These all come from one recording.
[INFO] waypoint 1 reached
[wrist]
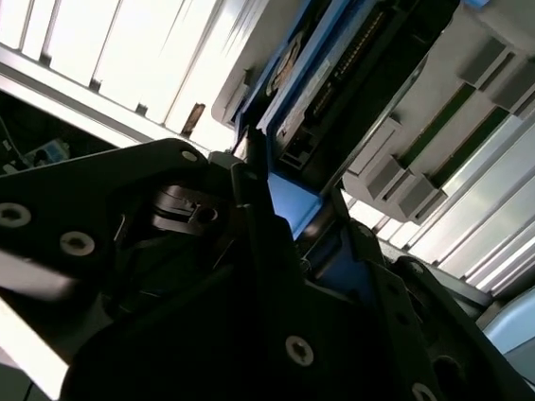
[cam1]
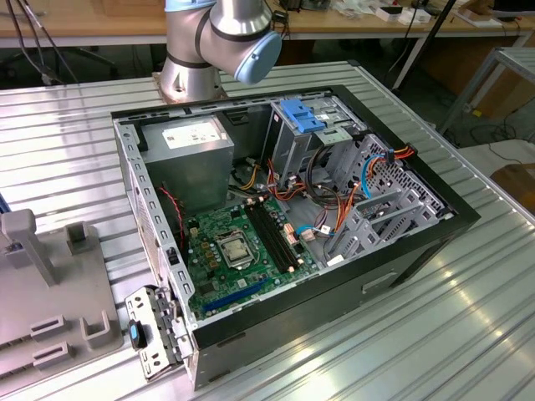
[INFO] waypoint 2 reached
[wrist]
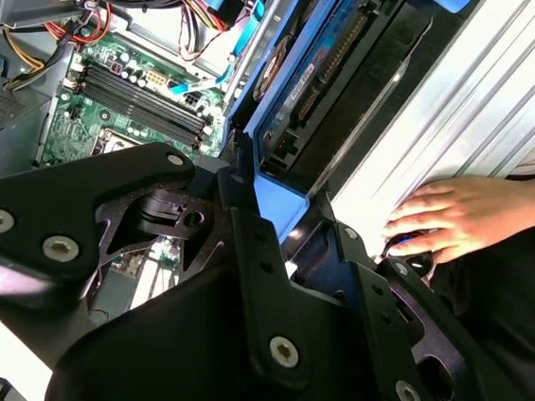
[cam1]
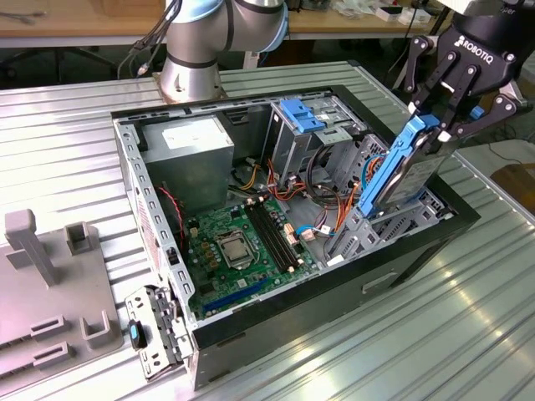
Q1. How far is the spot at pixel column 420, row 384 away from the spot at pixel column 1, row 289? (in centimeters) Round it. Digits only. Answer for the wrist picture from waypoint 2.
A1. 8

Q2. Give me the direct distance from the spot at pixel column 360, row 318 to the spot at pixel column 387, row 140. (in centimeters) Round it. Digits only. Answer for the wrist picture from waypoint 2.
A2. 40

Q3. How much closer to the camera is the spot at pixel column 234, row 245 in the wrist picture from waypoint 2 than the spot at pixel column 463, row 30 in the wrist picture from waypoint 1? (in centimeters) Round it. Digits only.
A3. 18

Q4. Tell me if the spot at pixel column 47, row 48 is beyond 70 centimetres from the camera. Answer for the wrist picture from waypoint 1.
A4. Nope.

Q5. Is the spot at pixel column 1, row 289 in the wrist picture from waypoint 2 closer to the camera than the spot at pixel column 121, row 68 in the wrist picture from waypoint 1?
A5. Yep.

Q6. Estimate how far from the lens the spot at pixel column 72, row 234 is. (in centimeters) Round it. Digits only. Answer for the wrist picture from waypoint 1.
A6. 7

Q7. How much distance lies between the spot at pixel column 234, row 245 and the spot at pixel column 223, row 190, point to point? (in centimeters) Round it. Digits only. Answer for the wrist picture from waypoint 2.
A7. 3

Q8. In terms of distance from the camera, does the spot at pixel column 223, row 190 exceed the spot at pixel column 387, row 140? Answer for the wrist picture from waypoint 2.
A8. Nope.

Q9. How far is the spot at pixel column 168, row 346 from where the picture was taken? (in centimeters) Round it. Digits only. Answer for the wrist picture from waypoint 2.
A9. 6

